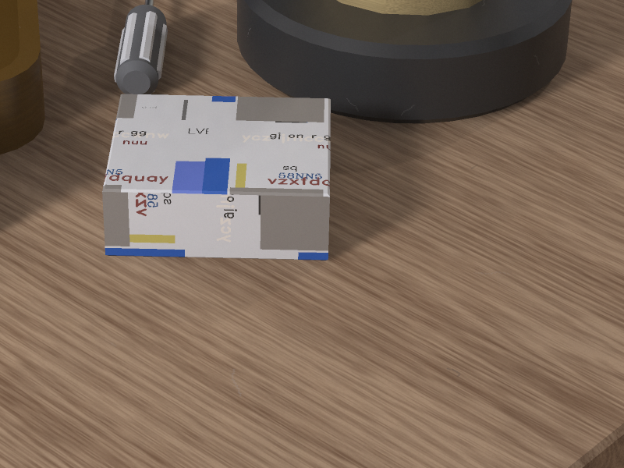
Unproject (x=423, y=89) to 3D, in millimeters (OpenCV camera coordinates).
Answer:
(43, -56, 752)

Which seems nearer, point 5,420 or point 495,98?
point 5,420

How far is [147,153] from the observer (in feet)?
2.259

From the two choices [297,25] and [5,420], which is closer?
[5,420]

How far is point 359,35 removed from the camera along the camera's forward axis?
0.751 m

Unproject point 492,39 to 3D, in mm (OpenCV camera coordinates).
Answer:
(70, -76, 752)

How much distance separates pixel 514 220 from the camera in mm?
708

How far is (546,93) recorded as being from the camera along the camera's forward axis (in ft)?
2.583

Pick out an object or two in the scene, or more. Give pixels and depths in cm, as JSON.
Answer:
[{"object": "box", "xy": [218, 178], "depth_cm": 67.6}]

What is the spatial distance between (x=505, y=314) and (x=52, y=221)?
16.8 centimetres

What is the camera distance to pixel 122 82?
76.9 cm

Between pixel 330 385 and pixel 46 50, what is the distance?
252 mm

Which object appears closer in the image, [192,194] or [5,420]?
[5,420]

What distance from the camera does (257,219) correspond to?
0.674 metres

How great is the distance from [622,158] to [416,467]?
204mm

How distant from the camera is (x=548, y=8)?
2.536ft

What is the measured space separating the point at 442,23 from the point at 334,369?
0.187 m

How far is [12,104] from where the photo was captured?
73.2cm
